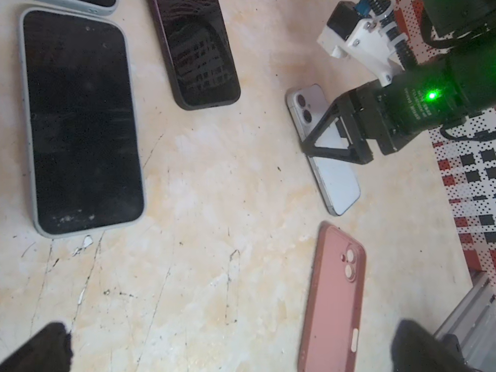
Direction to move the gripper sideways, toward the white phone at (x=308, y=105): right.
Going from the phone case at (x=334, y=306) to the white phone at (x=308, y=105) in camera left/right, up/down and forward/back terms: 2cm to the left, 21cm up and 5cm forward.
